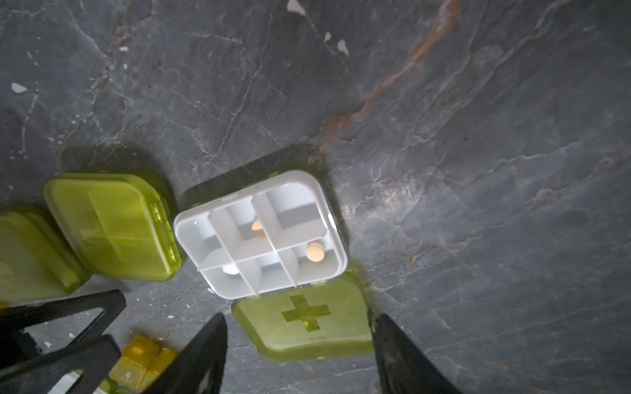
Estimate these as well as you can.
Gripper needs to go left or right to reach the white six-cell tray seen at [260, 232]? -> left
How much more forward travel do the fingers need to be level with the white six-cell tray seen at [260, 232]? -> roughly 2.0 inches
